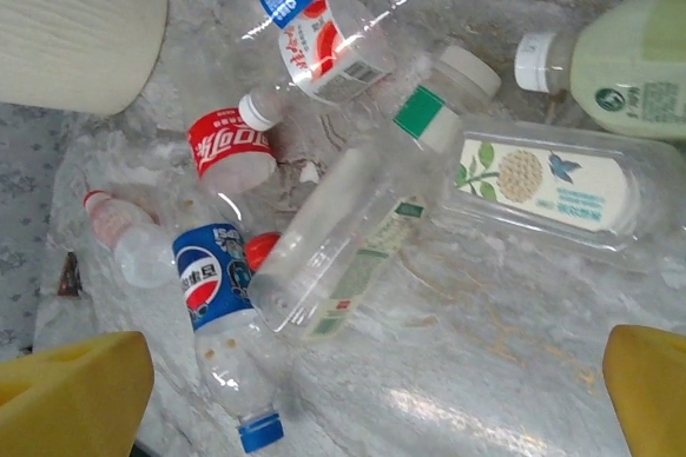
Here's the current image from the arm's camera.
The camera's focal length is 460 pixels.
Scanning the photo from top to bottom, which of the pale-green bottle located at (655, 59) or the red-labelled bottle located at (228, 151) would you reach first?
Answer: the pale-green bottle
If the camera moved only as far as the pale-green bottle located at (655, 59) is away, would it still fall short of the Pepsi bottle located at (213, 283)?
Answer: yes
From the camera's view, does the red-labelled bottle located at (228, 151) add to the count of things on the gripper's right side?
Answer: no
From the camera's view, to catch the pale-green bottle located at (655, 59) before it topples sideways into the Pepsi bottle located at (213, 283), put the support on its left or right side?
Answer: left
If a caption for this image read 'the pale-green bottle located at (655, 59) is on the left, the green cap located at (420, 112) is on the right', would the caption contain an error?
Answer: yes
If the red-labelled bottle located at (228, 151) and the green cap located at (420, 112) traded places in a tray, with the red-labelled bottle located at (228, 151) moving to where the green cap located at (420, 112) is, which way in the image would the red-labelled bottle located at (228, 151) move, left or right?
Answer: right
